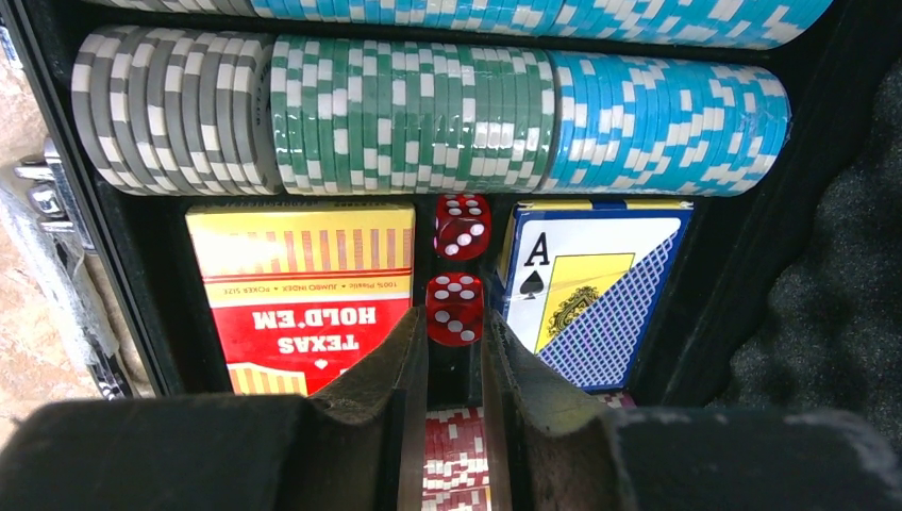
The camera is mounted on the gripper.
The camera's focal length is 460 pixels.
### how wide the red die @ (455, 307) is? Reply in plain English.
Side to side, the width of the red die @ (455, 307) is about 1.7 centimetres.

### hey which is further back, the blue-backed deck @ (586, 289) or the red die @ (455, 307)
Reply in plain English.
Comparing the red die @ (455, 307) and the blue-backed deck @ (586, 289), the more distant object is the blue-backed deck.

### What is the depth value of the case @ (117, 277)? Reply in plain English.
The case @ (117, 277) appears at a camera distance of 12.7 centimetres.

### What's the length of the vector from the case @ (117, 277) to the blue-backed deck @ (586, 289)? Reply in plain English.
The 3D distance between the case @ (117, 277) and the blue-backed deck @ (586, 289) comes to 15.0 centimetres.

